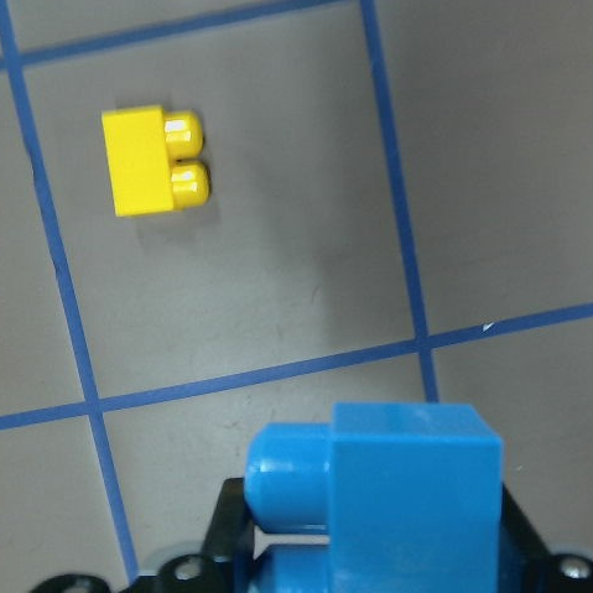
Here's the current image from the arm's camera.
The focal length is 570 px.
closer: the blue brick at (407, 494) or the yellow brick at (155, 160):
The blue brick.
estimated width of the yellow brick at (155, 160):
6 cm.
